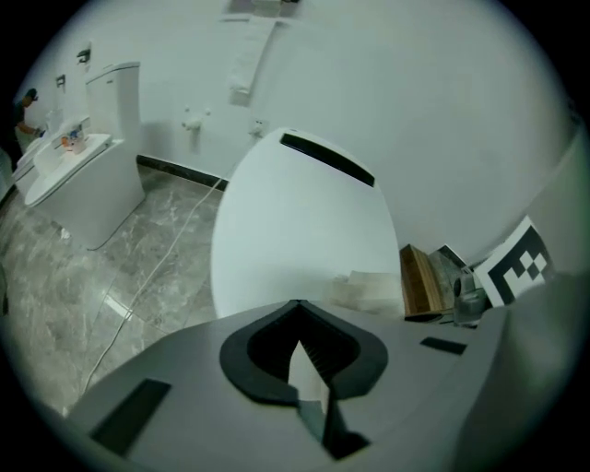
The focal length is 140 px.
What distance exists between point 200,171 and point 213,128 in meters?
0.293

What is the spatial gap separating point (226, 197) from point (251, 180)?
56mm

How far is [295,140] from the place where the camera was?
30.9 cm

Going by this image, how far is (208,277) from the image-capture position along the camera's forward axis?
52.5 centimetres

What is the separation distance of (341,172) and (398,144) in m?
0.449

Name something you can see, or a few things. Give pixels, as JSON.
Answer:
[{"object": "cloth", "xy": [369, 289]}]

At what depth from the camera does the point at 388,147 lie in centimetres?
49.7

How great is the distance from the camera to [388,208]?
740 millimetres

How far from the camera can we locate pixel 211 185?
2.563 feet

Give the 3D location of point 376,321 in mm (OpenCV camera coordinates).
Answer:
(49, 53, 69)

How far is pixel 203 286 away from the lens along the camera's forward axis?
1.629 ft

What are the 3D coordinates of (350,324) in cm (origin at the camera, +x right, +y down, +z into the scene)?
(3.1, 5.2, 6.8)

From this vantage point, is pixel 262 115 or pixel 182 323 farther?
pixel 262 115

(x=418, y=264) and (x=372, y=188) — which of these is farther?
(x=418, y=264)

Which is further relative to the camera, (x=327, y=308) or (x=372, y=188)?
(x=372, y=188)

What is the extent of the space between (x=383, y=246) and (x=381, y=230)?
42 millimetres

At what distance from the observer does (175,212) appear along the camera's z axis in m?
0.615

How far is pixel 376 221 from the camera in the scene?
0.295 meters
